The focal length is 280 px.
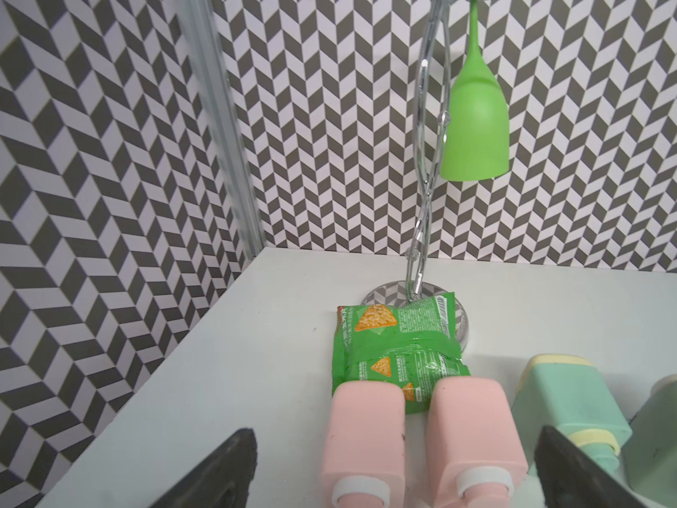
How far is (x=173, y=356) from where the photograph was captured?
368 millimetres

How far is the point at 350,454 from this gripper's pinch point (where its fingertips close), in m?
0.09

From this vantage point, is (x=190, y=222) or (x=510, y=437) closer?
(x=510, y=437)

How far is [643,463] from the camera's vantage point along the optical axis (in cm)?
18.0

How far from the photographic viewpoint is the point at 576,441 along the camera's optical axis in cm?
16.1

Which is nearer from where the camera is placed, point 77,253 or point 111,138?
point 77,253

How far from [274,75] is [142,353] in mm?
383

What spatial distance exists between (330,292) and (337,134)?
0.23 metres

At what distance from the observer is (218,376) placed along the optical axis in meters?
0.33

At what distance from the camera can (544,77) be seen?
0.37 m

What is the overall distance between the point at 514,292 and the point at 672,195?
0.30 meters

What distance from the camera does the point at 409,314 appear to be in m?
0.28

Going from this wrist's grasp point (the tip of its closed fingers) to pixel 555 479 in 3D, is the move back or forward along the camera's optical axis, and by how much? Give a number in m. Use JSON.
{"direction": "back", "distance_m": 0.025}

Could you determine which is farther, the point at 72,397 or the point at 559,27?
the point at 559,27

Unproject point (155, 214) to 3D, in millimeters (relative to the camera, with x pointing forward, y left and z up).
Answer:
(397, 221, 43)

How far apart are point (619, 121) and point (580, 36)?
0.13 m

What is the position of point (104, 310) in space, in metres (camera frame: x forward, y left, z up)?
(0.335, 0.239, -0.058)

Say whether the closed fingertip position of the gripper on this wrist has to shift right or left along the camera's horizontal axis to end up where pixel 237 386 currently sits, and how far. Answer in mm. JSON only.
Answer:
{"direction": "left", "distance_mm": 121}

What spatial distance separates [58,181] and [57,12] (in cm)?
13.1

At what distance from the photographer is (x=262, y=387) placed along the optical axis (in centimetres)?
31.1

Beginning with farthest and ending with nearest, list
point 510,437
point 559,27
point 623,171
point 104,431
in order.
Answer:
point 623,171 > point 559,27 > point 104,431 > point 510,437

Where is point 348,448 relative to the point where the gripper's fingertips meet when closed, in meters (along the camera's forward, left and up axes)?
(0.077, 0.008, -0.055)

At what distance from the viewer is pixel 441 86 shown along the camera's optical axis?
39.3cm

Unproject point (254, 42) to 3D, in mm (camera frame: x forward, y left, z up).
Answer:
(428, 107, 265)

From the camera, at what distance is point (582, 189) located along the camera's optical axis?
41.3 centimetres

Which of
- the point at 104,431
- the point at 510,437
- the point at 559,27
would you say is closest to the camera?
the point at 510,437

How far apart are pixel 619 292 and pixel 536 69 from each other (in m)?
0.34
